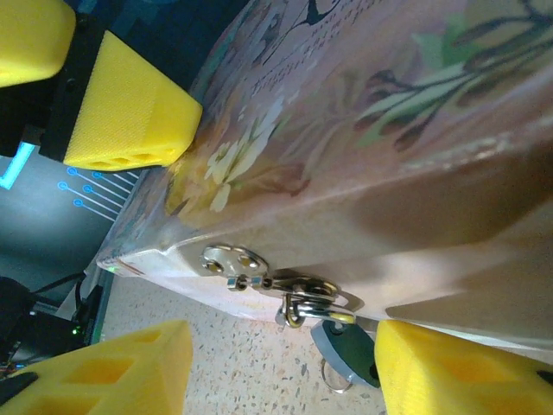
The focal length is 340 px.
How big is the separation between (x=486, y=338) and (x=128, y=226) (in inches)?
5.32

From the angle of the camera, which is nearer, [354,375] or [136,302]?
[354,375]

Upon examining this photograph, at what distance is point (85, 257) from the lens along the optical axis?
73.2cm

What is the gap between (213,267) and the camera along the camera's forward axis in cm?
8.4

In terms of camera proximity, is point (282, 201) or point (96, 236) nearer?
point (282, 201)

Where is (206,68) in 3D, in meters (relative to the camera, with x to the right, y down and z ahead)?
(-0.043, -0.085, 0.201)

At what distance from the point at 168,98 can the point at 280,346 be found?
12.2cm

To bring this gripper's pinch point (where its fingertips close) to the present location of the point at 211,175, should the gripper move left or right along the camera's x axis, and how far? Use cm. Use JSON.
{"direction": "left", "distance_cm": 2.0}

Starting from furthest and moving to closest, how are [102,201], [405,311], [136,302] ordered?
[102,201], [136,302], [405,311]

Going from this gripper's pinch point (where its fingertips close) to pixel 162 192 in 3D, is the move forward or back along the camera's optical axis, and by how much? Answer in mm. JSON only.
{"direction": "forward", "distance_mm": 36}

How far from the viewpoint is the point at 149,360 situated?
0.228ft

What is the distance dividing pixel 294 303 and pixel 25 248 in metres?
0.790

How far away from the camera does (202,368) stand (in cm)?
20.6

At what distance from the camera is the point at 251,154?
79 mm

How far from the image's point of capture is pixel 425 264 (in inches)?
2.20

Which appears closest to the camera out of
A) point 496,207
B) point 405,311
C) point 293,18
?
point 496,207

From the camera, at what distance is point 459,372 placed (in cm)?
7.2

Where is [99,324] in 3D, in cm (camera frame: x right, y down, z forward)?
(-23.0, 14.7, 43.3)

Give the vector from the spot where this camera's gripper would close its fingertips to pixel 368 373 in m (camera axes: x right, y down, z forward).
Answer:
(0.026, 0.014, 0.008)

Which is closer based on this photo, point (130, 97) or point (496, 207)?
point (496, 207)

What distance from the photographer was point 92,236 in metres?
0.716

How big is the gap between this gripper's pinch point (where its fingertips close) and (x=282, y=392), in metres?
0.073

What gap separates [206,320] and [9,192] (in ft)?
2.008

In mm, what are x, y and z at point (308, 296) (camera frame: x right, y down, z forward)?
(8, 21, 83)

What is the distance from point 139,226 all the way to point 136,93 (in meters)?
0.051

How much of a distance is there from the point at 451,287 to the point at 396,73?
0.126 ft

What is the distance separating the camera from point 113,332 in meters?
0.376
